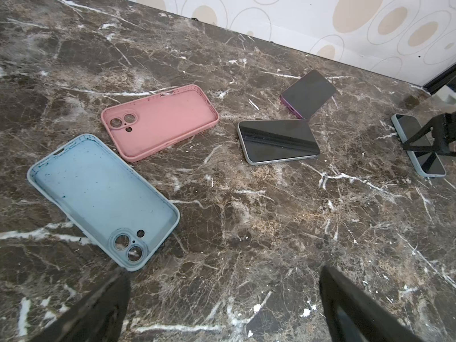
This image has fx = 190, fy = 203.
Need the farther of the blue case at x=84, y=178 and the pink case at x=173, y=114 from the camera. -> pink case
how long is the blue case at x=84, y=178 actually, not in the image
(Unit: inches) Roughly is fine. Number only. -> 6
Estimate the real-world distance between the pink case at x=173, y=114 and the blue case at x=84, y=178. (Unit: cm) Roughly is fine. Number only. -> 13
